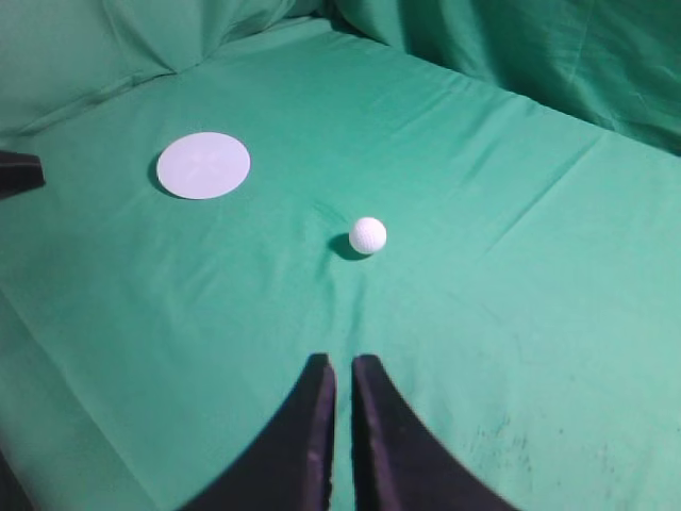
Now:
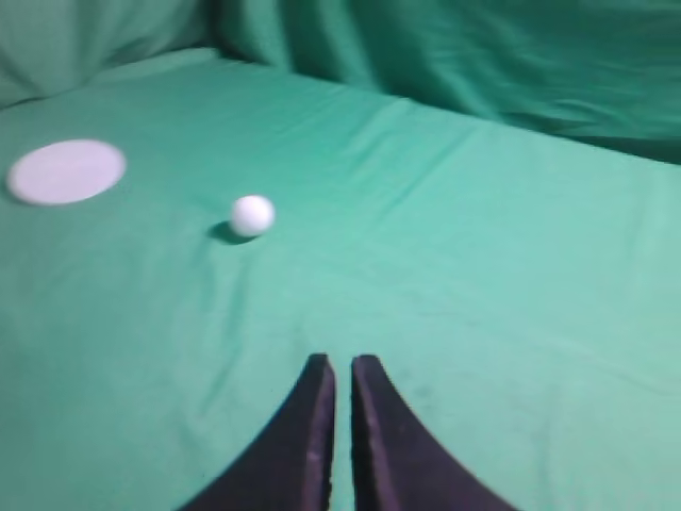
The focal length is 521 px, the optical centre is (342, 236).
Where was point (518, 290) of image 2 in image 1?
[619, 342]
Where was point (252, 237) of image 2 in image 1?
[367, 255]
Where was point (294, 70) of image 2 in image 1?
[408, 51]
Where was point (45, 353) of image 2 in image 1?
[200, 355]
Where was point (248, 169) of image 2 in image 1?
[363, 174]
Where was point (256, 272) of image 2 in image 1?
[371, 292]
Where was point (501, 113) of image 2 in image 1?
[624, 121]
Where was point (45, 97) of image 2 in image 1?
[176, 73]
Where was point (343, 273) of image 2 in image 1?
[450, 303]
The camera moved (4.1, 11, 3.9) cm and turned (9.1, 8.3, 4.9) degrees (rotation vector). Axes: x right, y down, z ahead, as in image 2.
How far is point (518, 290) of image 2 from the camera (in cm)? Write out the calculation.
Same point in image 1: (619, 342)
Lens distortion: small
With the camera's turn undone = (619, 342) rotated by (-9.1, -8.3, -4.9) degrees = (549, 401)
Shift in y = 401 - 290 = 111 px
Pixels from centre = 401 - 236 = 165 px
Depth = (focal length × move down - pixels from centre × move ahead) / shift = (521 × 11 - 165 × 3.9) / 111 = (5731 - 643.5) / 111 = 5087.5 / 111 = 45.8 cm
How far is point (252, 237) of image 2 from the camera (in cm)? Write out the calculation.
Same point in image 1: (367, 255)
Lens distortion: small
With the camera's turn undone = (367, 255) rotated by (-9.1, -8.3, -4.9) degrees = (296, 340)
Shift in y = 340 - 237 = 103 px
Pixels from centre = 340 - 236 = 104 px
Depth = (focal length × move down - pixels from centre × move ahead) / shift = (521 × 11 - 104 × 3.9) / 103 = (5731 - 405.6) / 103 = 5325.4 / 103 = 51.7 cm
